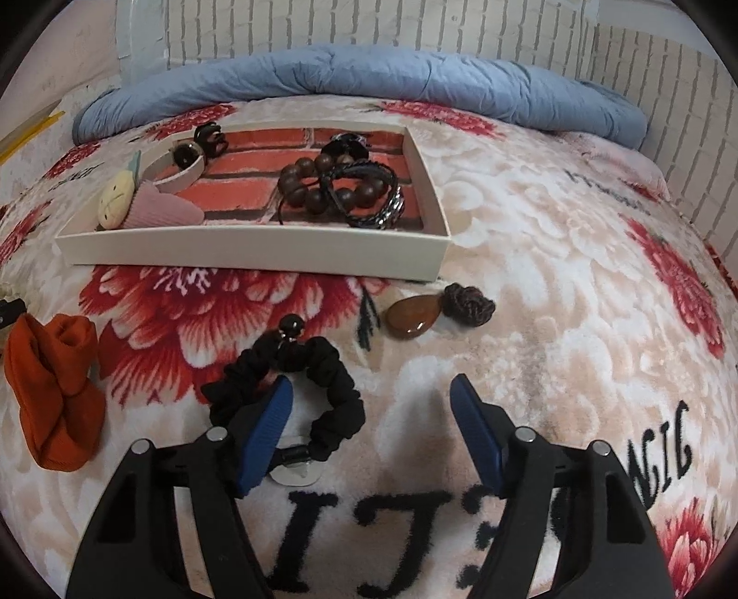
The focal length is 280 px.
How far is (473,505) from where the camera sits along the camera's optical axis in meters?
0.090

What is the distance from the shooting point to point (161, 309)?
14.1cm

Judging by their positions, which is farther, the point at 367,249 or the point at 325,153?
the point at 325,153

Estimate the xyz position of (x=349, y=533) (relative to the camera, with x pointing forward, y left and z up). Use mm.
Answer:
(82, 8, -89)

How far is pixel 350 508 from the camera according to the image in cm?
9.0

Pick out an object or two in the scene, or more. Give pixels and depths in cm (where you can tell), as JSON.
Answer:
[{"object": "white band", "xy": [178, 168]}, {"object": "amber teardrop pendant", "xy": [411, 318], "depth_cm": 15.1}, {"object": "shallow white tray", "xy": [254, 254], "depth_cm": 15.4}, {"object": "black scrunchie", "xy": [323, 392]}, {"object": "wooden bead bracelet", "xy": [318, 184]}]

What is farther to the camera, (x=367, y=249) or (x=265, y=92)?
(x=265, y=92)

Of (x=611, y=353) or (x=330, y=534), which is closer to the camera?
(x=330, y=534)

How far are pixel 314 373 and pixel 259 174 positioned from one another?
21.9 centimetres

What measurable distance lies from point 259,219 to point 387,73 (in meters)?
0.597

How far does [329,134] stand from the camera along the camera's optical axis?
0.996ft

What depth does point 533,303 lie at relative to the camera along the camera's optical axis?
16.2cm

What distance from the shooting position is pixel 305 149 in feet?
0.964

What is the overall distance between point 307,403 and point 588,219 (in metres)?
0.352

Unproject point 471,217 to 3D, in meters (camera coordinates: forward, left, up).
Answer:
(0.222, -0.086, 0.072)

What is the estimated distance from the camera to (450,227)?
211 millimetres

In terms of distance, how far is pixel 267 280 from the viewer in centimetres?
16.6

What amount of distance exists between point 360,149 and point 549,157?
0.410m
